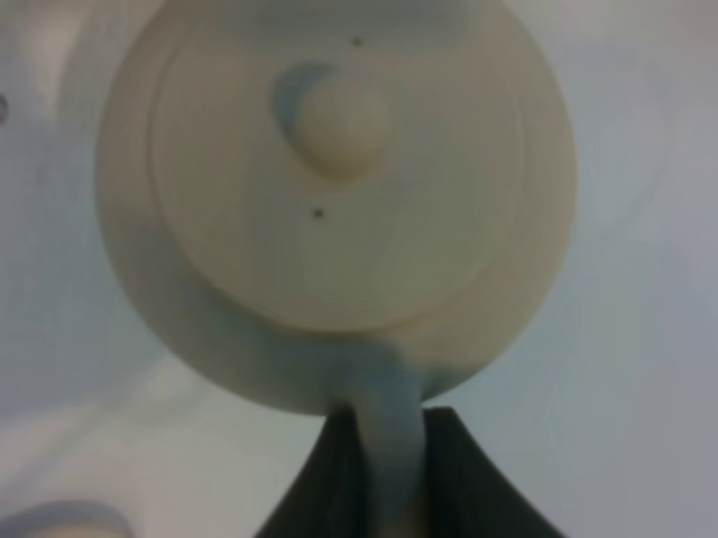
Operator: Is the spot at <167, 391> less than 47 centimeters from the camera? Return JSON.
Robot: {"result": true}
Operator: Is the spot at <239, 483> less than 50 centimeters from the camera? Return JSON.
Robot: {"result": true}
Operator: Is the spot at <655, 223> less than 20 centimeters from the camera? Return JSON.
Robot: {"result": false}
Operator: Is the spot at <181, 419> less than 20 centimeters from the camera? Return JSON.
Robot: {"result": false}
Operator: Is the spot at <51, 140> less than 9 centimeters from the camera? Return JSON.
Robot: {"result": false}
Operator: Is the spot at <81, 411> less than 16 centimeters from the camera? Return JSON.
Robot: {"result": false}
